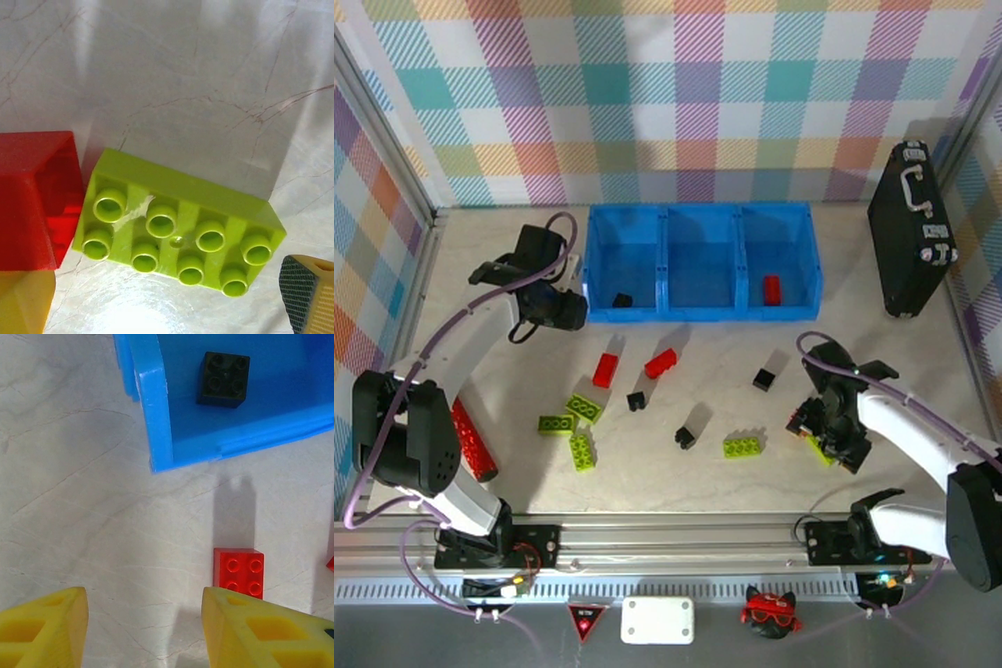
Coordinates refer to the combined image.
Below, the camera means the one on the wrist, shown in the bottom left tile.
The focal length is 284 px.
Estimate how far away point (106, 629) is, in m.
0.219
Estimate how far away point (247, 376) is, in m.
0.198
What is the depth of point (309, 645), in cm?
5.8
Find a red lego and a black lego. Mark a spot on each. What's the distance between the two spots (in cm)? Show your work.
Red lego: at (238, 571), depth ~ 19.9 cm
Black lego: at (224, 379), depth ~ 19.9 cm
Offset across the image ~ 13.6 cm
Depth offset = 19.9 - 19.9 = 0.0 cm
Total distance = sqrt(offset across the image**2 + depth offset**2) = sqrt(13.6**2 + 0.0**2) = 13.6 cm
